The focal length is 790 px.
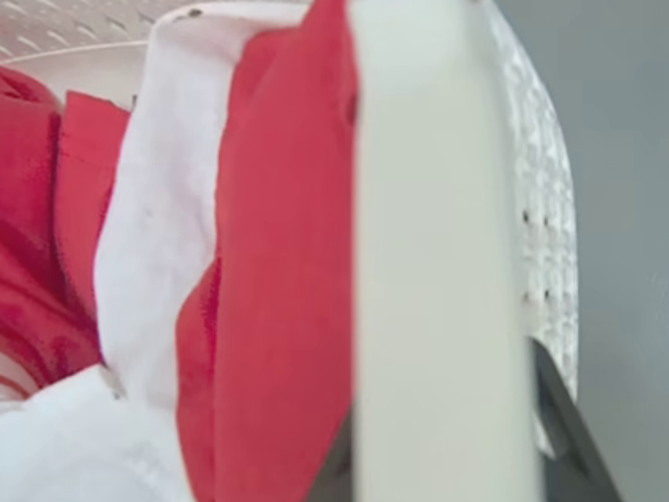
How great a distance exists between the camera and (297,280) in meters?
0.121

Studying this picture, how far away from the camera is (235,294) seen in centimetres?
12.8

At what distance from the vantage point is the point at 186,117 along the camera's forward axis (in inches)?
6.62

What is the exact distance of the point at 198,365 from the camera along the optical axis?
0.143 metres

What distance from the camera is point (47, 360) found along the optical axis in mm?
190

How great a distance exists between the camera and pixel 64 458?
164 mm

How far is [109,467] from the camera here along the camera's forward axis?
161 millimetres

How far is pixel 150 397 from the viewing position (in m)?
0.158

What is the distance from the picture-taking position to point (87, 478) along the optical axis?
0.162 m
